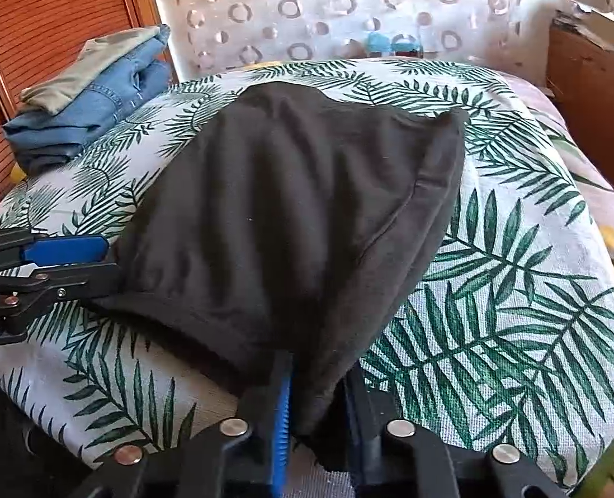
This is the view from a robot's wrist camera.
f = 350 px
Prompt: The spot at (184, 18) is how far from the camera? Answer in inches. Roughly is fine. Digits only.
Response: 75

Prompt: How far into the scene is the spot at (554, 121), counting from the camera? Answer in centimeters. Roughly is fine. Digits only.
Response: 83

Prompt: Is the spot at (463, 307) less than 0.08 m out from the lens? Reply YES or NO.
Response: NO

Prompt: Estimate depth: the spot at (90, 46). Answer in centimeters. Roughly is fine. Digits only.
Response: 42

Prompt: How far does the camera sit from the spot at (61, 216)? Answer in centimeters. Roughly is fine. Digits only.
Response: 27

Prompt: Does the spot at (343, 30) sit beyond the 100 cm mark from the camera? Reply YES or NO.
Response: YES

